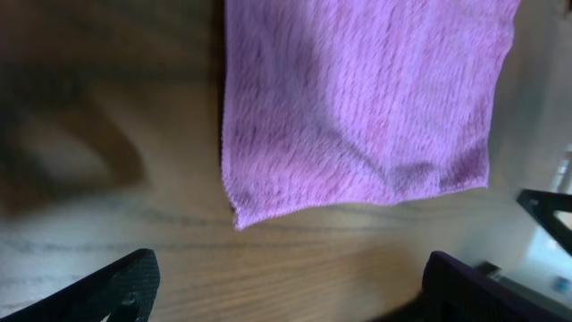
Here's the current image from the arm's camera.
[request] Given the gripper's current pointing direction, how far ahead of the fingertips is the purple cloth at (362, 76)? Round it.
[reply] ~12 cm
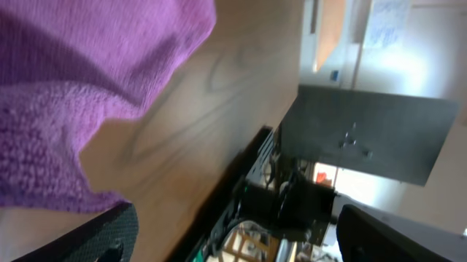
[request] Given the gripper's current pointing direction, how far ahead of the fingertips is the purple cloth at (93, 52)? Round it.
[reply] ~9 cm
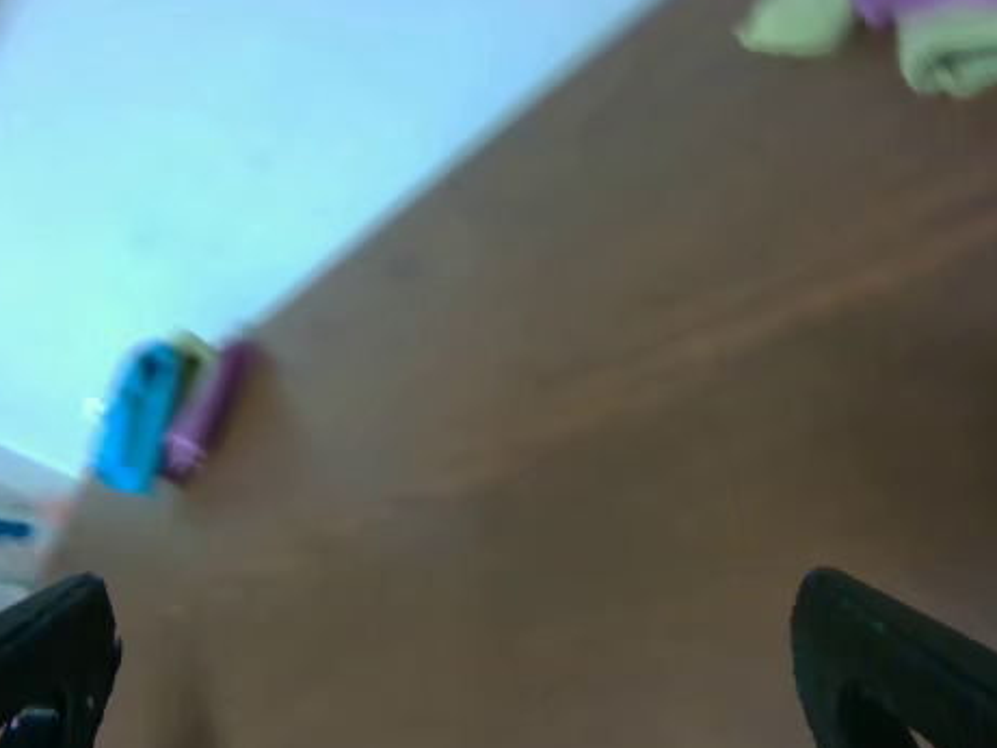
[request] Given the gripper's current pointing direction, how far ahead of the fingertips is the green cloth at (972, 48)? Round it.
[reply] ~22 cm
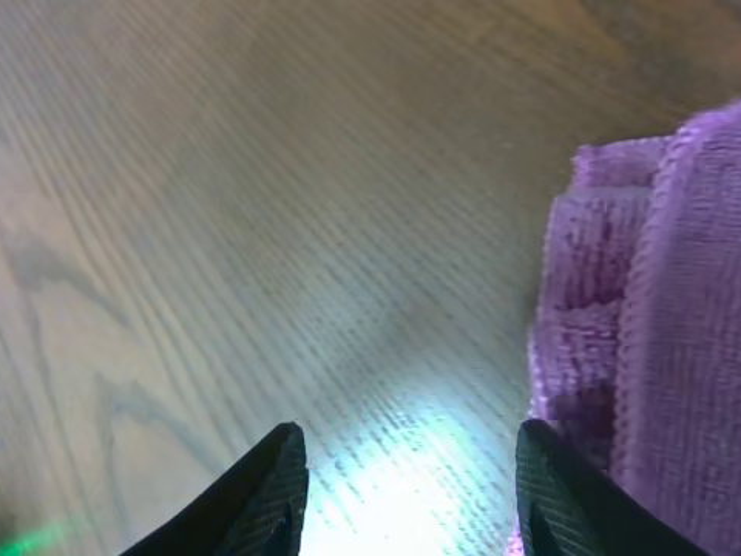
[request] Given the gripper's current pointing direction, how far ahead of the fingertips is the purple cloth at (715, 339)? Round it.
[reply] ~2 cm
